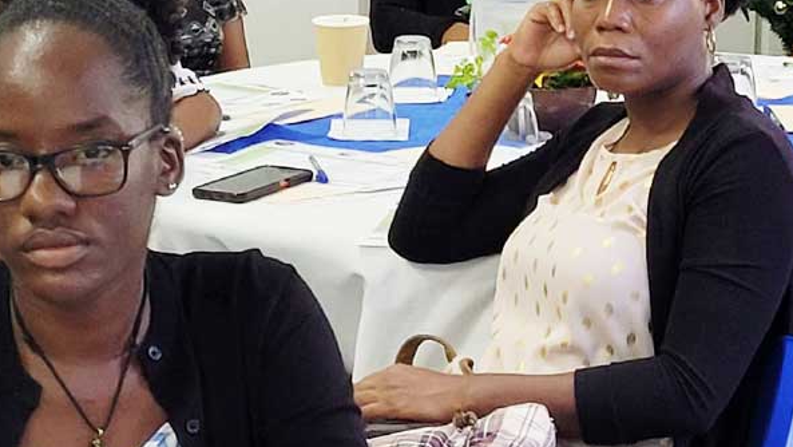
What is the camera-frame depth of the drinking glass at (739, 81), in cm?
337.1
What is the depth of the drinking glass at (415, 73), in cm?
359.6
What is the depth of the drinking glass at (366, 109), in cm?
321.1
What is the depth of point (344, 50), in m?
3.609
